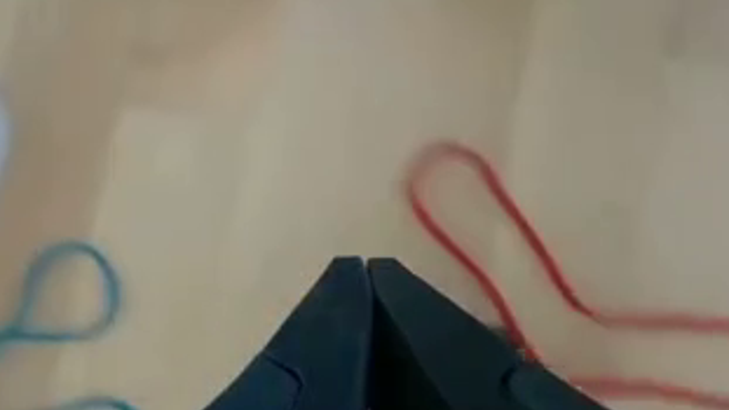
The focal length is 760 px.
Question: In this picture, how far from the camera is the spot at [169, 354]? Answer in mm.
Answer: Approximately 259 mm.

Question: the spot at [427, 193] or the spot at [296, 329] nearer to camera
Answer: The spot at [296, 329].

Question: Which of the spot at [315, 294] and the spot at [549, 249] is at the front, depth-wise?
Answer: The spot at [315, 294].

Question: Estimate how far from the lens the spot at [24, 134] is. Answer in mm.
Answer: Approximately 264 mm.

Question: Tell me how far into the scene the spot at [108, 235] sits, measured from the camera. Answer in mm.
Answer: Approximately 262 mm.

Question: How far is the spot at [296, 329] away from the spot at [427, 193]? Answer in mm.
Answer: Approximately 191 mm.

